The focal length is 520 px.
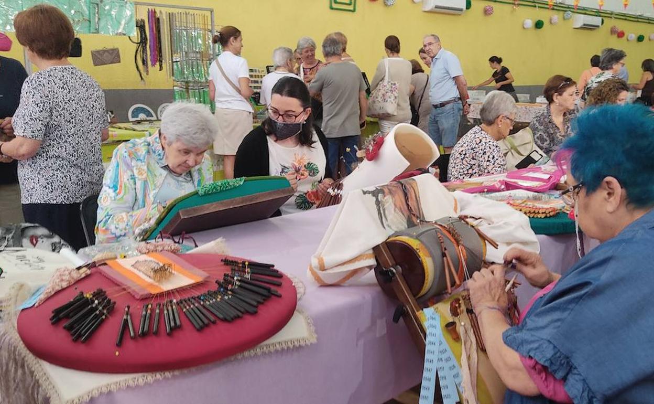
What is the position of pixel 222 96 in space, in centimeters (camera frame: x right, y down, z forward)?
(-97, -98, 486)

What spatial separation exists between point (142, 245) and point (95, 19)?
3.32 metres

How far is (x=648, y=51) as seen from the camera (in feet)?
42.3

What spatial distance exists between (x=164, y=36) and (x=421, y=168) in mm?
3528

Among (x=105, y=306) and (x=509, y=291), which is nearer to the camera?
(x=105, y=306)

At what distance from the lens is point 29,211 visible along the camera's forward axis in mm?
2381

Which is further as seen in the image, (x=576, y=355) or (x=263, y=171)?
(x=263, y=171)

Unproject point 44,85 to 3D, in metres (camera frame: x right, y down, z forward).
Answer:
(-1.20, -0.49, 2.23)

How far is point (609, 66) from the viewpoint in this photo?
5.85 m

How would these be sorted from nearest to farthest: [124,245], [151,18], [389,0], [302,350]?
[302,350], [124,245], [151,18], [389,0]

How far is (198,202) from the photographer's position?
1.70 metres

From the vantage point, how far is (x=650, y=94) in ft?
24.0

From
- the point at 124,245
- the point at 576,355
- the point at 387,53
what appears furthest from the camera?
the point at 387,53

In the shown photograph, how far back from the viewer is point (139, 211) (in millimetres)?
1939

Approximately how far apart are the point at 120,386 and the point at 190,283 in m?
0.30

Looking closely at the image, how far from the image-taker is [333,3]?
7289 mm

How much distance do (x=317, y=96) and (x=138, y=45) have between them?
1.93 metres

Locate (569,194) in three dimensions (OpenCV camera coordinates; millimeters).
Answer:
(653, -19, 1406)

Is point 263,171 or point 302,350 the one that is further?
point 263,171

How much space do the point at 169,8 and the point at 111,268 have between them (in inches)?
166

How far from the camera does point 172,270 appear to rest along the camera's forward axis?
1.26m

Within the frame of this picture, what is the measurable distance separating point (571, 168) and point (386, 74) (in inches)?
176

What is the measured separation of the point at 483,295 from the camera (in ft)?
4.35
